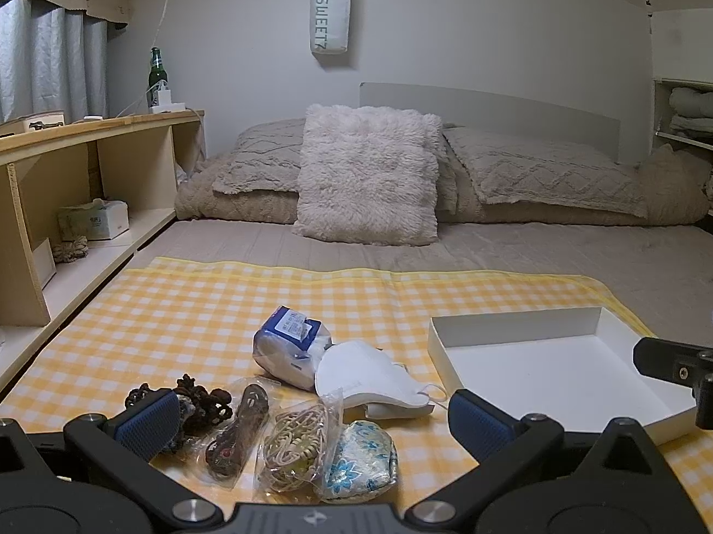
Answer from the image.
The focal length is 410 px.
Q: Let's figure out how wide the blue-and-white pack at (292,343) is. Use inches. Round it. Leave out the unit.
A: 3
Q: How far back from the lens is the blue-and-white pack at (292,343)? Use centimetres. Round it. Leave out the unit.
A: 47
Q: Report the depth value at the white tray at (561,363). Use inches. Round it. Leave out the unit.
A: 20
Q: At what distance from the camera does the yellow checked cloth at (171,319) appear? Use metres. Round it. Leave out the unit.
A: 0.61
